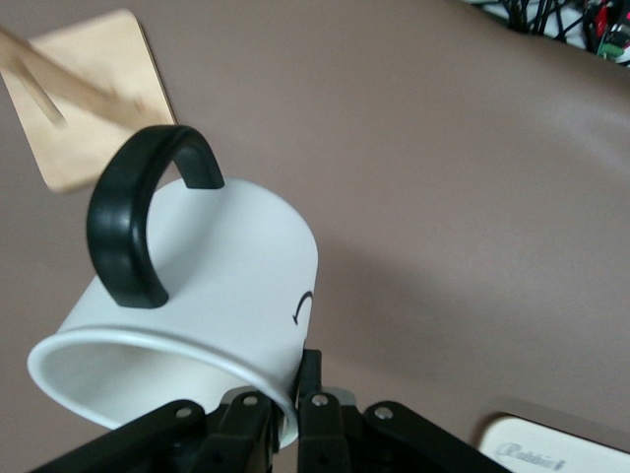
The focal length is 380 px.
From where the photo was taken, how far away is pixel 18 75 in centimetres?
29.5

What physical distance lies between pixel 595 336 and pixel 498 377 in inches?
5.19

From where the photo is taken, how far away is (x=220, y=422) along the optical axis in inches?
4.43

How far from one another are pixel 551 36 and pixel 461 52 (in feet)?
0.382

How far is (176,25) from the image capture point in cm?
43.4

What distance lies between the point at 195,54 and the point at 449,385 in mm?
497

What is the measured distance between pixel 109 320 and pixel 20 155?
0.443 metres

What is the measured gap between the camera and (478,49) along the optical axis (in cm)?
44.8

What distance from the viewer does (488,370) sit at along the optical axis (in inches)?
18.46

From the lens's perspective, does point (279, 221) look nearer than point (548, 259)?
Yes

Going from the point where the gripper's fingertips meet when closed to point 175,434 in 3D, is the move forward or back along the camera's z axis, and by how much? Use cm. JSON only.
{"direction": "back", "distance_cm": 6.2}

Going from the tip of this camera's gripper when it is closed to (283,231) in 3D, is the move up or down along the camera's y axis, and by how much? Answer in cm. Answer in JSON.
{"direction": "up", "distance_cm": 6.6}

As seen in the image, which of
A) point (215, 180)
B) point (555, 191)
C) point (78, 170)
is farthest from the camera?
point (555, 191)

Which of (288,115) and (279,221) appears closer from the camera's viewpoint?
(279,221)

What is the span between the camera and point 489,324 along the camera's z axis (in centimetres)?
46.6

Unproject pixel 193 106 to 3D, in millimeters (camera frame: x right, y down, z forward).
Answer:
(-144, -155, 439)

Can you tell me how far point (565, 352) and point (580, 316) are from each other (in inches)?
1.88

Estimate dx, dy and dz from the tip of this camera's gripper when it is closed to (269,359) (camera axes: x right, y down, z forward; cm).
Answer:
(-0.6, -2.4, -4.1)

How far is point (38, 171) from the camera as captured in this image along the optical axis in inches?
17.19

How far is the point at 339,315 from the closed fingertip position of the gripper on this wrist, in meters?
0.298

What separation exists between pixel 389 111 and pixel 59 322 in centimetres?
46.1

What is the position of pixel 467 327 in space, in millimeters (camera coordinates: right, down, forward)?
(182, 106, 465)

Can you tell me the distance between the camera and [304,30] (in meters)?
0.439

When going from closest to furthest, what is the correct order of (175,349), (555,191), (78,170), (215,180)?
(175,349), (215,180), (78,170), (555,191)

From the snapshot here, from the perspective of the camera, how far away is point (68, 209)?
0.440 m

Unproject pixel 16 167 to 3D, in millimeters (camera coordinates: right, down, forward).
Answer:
(-348, -85, 435)

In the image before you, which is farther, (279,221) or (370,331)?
(370,331)
